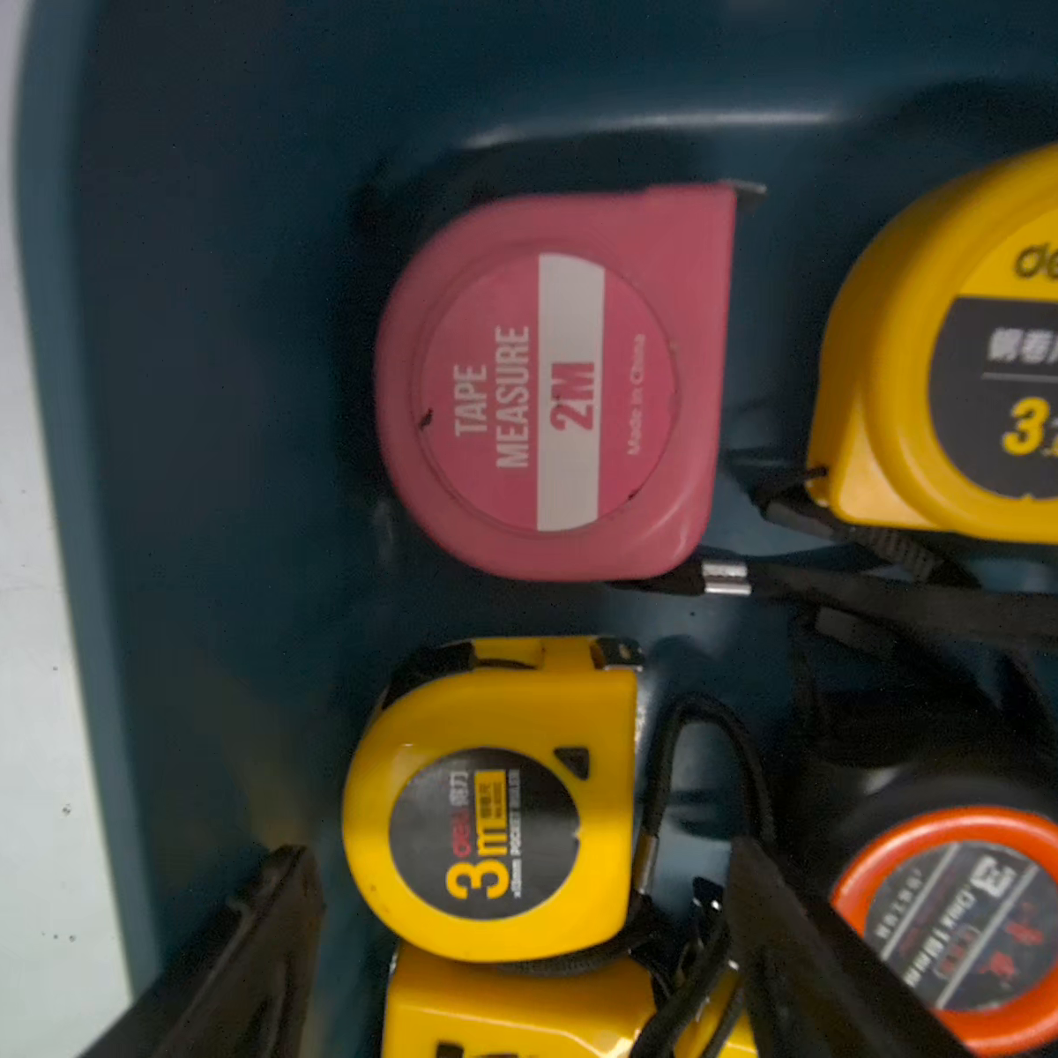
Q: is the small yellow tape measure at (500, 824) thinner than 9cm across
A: Yes
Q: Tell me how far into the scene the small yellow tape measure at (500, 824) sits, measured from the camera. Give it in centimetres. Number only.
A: 10.1
